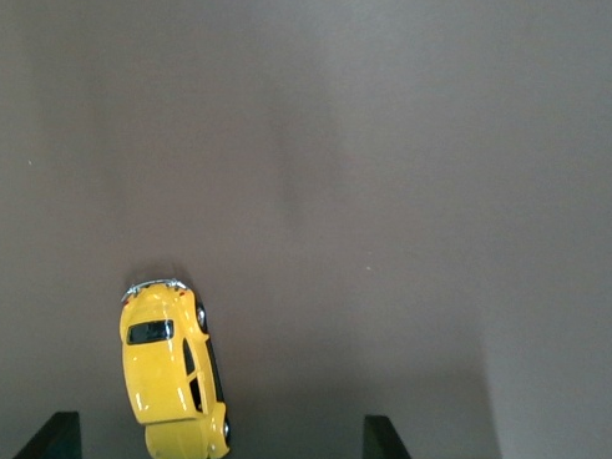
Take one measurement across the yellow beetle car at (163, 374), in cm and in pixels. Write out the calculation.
Actual size ≈ 4.9 cm
Edge pixels: (126, 383), (214, 364)
Size in pixels = sqrt((214 - 126)^2 + (383 - 364)^2) = 90 px
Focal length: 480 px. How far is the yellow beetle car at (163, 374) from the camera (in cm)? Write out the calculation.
Depth = focal length * actual size / size in pixels = 480 * 4.9 / 90 = 26.1 cm
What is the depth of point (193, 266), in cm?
27.5
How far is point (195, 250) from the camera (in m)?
0.274
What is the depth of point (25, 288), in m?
0.290
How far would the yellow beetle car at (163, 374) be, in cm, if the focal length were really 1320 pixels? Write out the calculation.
Depth = focal length * actual size / size in pixels = 1320 * 4.9 / 90 = 71.9 cm
